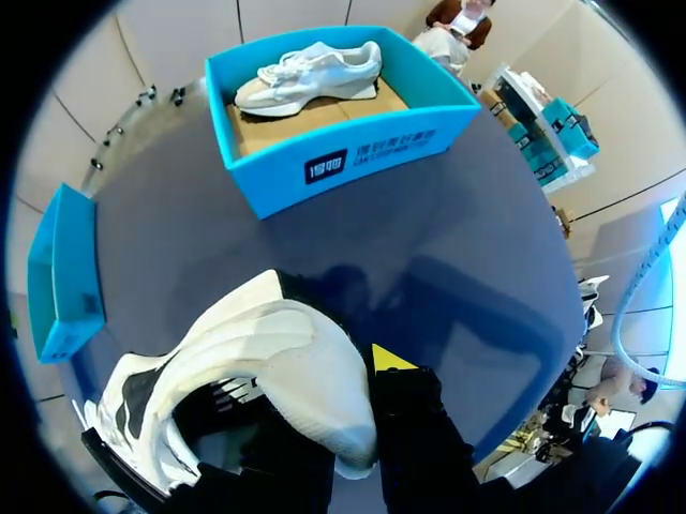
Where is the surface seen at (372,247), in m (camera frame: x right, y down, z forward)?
(0.022, -0.023, 0.332)

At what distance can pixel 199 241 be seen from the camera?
28.6cm

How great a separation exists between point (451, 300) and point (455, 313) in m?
0.02

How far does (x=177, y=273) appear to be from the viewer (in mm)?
270

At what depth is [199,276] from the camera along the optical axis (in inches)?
10.94

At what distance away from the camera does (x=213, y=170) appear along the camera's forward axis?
1.003 feet

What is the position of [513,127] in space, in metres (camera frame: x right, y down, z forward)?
(0.949, -0.826, 0.939)

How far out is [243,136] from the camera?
318 mm

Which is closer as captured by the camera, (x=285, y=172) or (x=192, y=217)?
(x=285, y=172)

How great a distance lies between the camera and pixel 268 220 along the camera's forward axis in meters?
0.31

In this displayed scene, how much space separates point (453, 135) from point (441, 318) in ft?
1.04

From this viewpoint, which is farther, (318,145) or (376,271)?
(376,271)

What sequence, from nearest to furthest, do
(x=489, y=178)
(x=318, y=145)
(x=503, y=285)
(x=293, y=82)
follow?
(x=318, y=145) < (x=293, y=82) < (x=503, y=285) < (x=489, y=178)

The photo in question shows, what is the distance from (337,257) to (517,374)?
1.440ft

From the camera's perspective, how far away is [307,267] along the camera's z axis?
0.31 meters

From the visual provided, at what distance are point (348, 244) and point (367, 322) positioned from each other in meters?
0.12

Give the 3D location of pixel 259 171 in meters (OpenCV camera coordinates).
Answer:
(-0.100, -0.094, 0.201)

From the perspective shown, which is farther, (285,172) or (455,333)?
(455,333)

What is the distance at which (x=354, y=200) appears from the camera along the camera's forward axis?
1.114ft

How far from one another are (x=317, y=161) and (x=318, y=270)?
14.8cm

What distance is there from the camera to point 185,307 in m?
0.27

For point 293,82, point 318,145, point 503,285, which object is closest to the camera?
point 318,145

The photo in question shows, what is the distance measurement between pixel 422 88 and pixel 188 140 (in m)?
0.47
